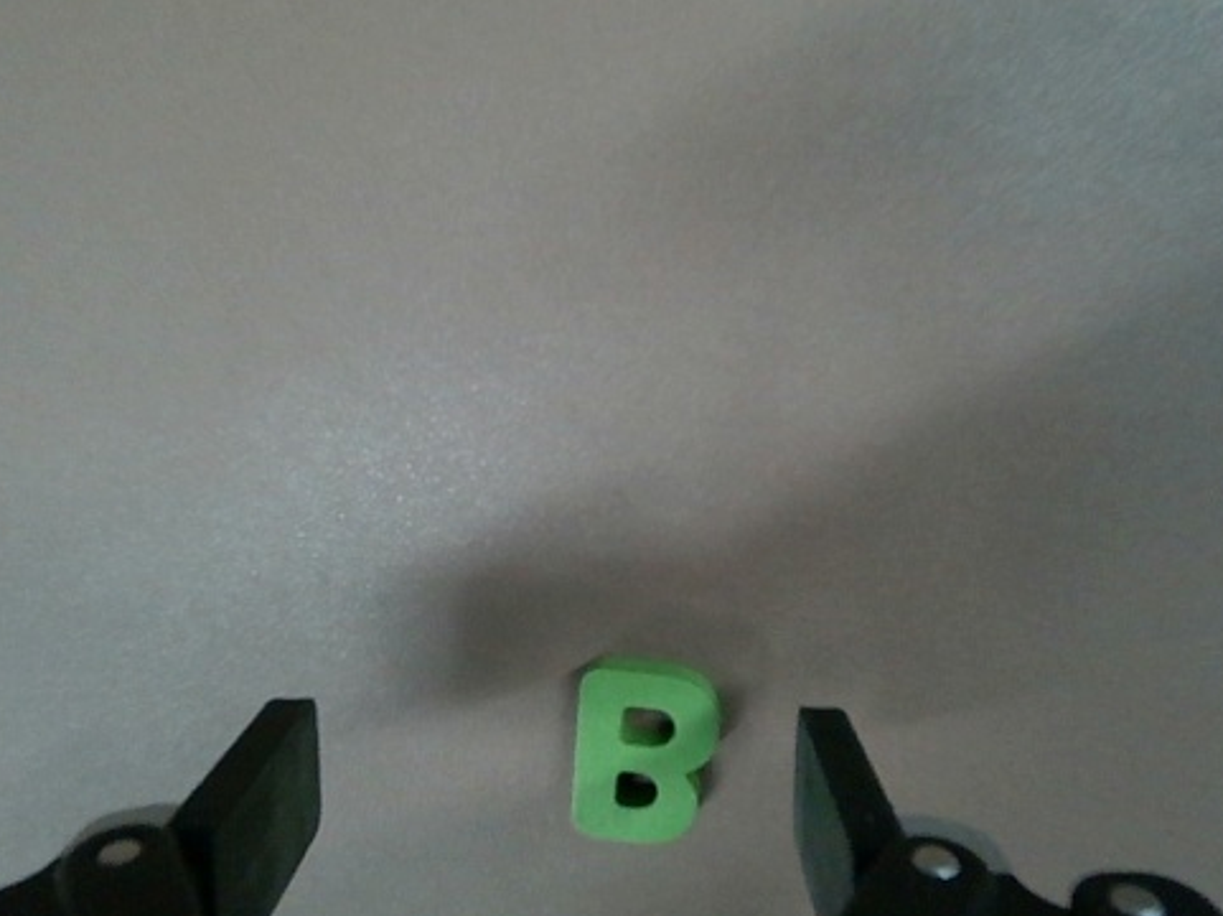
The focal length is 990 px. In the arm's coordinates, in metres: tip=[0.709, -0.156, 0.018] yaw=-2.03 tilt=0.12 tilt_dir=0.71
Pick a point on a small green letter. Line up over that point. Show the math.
Small green letter: pixel (647, 713)
Going straight down, the gripper lands at: (569, 737)
Offset right in the image ≈ 0.013 m
Offset up in the image ≈ 0.002 m
Image right, in the arm's axes = (cos(yaw), sin(yaw)) = (cos(-2.03), sin(-2.03)) = (-0.443, -0.896)
Image up, in the arm's axes = (-sin(yaw), cos(yaw)) = (0.896, -0.443)
Move = offset right * image right + offset up * image up = 0.013 * (-0.443, -0.896) + 0.002 * (0.896, -0.443) = (-0.004, -0.013) m
New position = tip + move = (0.709, -0.156) + (-0.004, -0.013) = (0.705, -0.169) m
Distance to move = sqrt((-0.004)^2 + (-0.013)^2) = 0.014 m
Lined up to begin with (within 0.02 m)? 0.014 < 0.02, so yes
